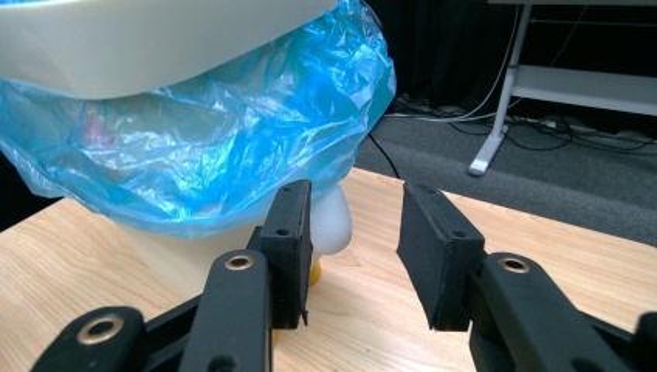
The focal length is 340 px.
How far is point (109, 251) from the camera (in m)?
0.452
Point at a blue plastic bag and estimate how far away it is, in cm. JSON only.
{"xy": [174, 158], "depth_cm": 13.7}
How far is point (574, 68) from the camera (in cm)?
155.1
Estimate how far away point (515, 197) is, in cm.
138.4
